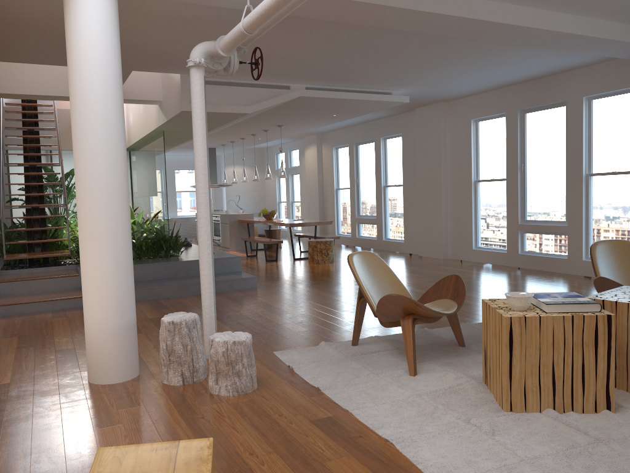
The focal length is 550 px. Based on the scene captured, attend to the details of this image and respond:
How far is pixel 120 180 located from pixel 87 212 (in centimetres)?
29

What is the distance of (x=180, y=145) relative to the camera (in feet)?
37.4

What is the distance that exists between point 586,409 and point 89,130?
3265mm

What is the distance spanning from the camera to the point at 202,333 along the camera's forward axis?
15.7ft

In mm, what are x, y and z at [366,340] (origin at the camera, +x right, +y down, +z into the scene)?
(417, 831, 4371)

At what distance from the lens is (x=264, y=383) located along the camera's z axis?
3.45m

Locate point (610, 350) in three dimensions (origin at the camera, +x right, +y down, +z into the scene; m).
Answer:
(1.51, 0.58, 2.79)

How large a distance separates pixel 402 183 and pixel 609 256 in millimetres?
6696

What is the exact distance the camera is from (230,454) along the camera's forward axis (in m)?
2.51

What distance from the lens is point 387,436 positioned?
8.57 feet

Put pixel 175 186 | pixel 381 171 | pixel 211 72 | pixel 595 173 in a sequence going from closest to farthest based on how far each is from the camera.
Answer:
pixel 211 72 → pixel 595 173 → pixel 381 171 → pixel 175 186

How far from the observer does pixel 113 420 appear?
9.65 feet

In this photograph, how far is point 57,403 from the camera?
3.23 m

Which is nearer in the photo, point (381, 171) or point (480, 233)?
point (480, 233)

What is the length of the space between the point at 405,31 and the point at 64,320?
4.42 m

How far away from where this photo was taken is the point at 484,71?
708 centimetres

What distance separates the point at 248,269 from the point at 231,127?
2.99 meters

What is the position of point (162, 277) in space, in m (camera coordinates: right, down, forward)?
(-2.01, 0.54, 7.17)

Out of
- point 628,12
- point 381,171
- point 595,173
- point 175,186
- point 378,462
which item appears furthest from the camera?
point 175,186

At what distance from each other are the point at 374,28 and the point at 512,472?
406cm

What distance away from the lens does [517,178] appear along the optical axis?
26.7ft

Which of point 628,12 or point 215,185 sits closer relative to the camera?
point 628,12

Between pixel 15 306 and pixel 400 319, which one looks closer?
pixel 400 319
